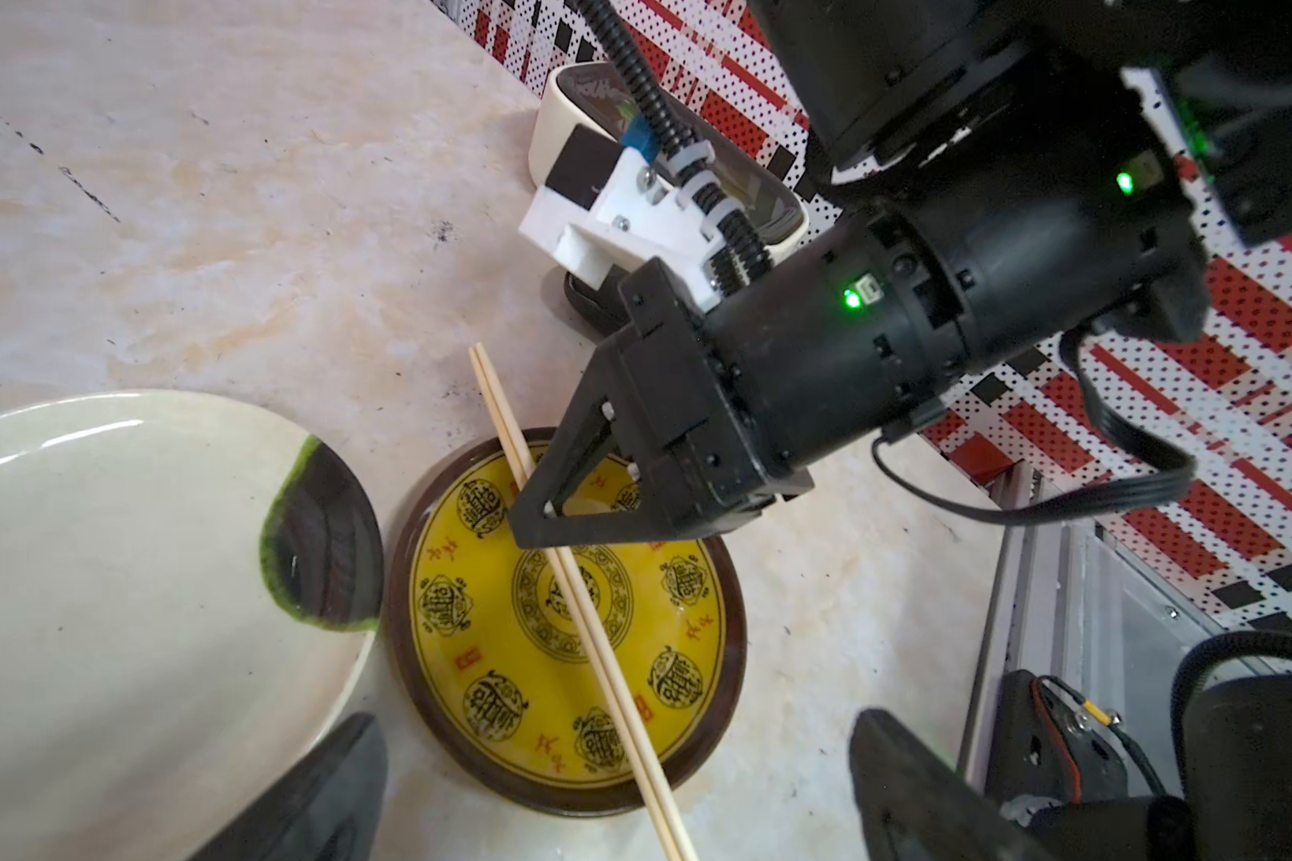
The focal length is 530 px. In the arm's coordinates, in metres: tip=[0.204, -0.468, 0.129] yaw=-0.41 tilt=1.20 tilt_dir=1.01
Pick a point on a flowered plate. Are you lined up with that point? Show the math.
Flowered plate: at (54, 627)
Where the gripper would land if it went straight down: (489, 825)
Error right in the image ≈ -0.140 m
Error up in the image ≈ 0.042 m
Image right, in the arm's axes = (cos(yaw), sin(yaw)) = (cos(-0.41), sin(-0.41)) = (0.917, -0.399)
Image up, in the arm's axes = (-sin(yaw), cos(yaw)) = (0.399, 0.917)
Move = error right × image right + error up × image up = -0.140 × (0.917, -0.399) + 0.042 × (0.399, 0.917) = (-0.112, 0.094) m
Target = tip + move = (0.204, -0.468) + (-0.112, 0.094) = (0.092, -0.374) m
Distance to move = √((-0.112)² + 0.094²) = 0.146 m
Lined up (within 0.02 m)? 0.146 ≥ 0.02, so no
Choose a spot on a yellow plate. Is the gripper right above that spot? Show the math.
Yellow plate: at (702, 560)
Where the gripper would land if it went straight down: (489, 825)
Error right in the image ≈ 0.085 m
Error up in the image ≈ 0.099 m
Image right, in the arm's axes = (cos(yaw), sin(yaw)) = (cos(-0.41), sin(-0.41)) = (0.917, -0.399)
Image up, in the arm's axes = (-sin(yaw), cos(yaw)) = (0.399, 0.917)
Move = error right × image right + error up × image up = 0.085 × (0.917, -0.399) + 0.099 × (0.399, 0.917) = (0.117, 0.057) m
Target = tip + move = (0.204, -0.468) + (0.117, 0.057) = (0.321, -0.411) m
Distance to move = √(0.117² + 0.057²) = 0.130 m
Lined up (within 0.02 m)? 0.130 ≥ 0.02, so no
